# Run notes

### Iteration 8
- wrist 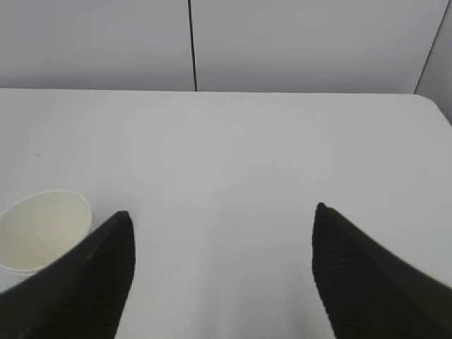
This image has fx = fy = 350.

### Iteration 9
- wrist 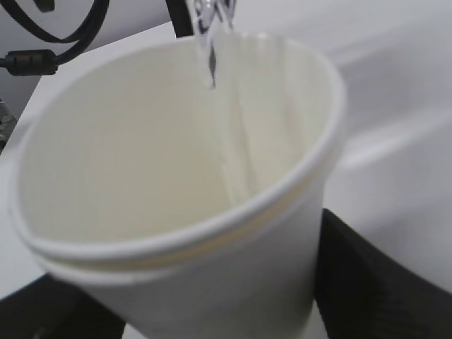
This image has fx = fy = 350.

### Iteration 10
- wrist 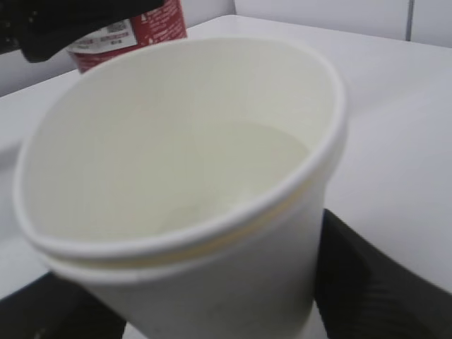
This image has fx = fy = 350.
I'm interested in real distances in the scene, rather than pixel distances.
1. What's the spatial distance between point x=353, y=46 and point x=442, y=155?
25.8 centimetres.
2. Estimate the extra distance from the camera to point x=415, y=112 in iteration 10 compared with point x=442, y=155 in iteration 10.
5.2 centimetres.
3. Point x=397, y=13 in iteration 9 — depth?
40.9 centimetres.
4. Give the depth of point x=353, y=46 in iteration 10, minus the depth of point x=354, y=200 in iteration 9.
25.5 centimetres.
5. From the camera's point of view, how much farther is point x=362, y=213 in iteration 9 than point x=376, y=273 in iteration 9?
12.0 centimetres.
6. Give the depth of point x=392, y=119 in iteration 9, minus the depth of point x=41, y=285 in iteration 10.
18.0 centimetres.
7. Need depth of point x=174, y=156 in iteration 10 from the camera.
12.6 centimetres.
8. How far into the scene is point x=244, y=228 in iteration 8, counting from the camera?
36.5 centimetres.
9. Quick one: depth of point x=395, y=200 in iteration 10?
22.0 centimetres.
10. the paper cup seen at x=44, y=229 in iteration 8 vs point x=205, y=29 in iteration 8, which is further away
Point x=205, y=29 in iteration 8.
